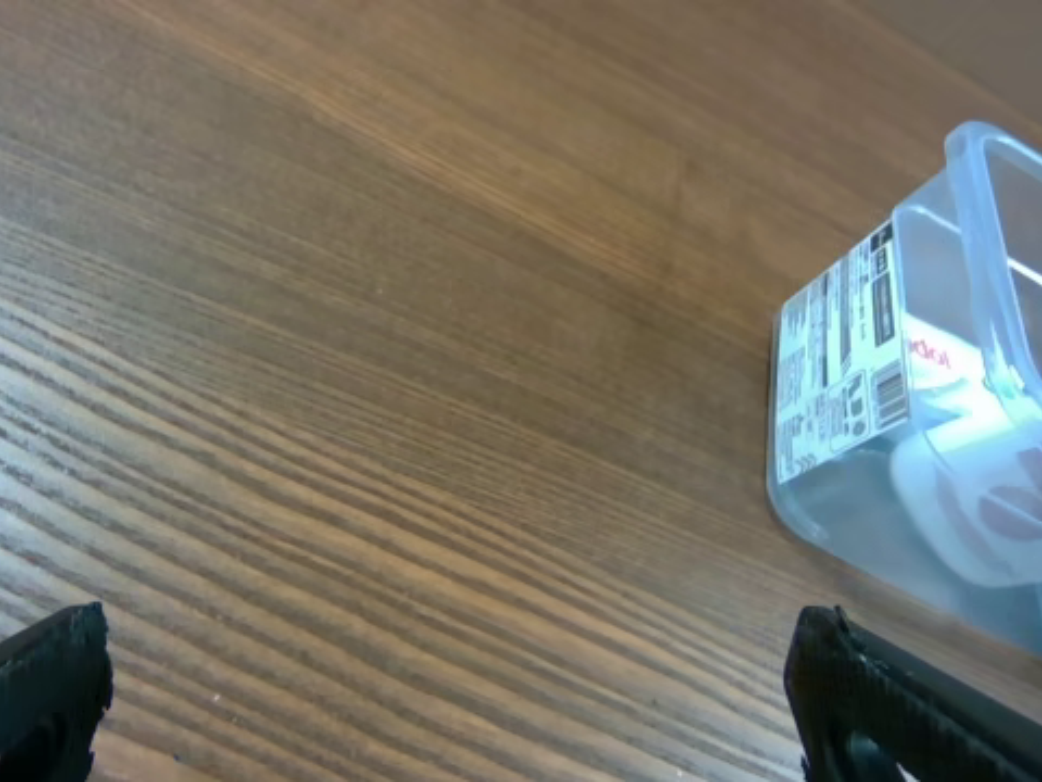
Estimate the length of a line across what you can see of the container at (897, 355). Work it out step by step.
Actual span: about 17.2 cm
Opposite edges: (957, 131), (957, 613)
Span in pixels = 613 - 131 = 482 px
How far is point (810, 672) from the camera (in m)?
0.090
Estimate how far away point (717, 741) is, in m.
0.208
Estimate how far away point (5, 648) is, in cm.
7.7
